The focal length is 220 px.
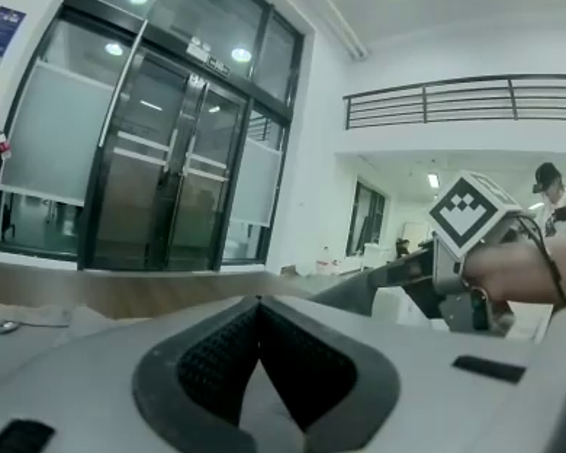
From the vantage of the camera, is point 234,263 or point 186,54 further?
point 234,263

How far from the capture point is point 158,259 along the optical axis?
7.517 ft

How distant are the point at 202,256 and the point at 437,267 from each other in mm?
2780

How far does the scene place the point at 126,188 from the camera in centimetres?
186.8

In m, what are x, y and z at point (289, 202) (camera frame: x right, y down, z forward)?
(0.102, -0.356, 3.311)

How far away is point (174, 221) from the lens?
91.22 inches

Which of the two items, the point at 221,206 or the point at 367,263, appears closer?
the point at 221,206

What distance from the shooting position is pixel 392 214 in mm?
6651

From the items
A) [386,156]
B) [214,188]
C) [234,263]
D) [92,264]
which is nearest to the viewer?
[92,264]

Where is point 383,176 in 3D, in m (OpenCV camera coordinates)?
(2.731, -1.270, 5.640)

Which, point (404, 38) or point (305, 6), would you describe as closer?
point (305, 6)

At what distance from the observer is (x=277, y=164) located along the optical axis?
3419 millimetres

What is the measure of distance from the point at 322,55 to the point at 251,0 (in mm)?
1606

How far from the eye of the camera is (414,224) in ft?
20.46

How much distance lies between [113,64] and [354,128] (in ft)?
12.69

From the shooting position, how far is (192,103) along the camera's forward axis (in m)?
2.14

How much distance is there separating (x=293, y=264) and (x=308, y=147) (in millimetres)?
1919

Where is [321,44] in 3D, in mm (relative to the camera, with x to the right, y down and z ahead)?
(820, -3314, 3241)

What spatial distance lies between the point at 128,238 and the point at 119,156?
87.1 centimetres

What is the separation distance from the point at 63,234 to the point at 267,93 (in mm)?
3123

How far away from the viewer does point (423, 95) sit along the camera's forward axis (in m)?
3.08

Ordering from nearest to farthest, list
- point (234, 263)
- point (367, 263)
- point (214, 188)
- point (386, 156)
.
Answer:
point (214, 188) < point (234, 263) < point (386, 156) < point (367, 263)

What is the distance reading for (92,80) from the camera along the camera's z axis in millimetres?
1335
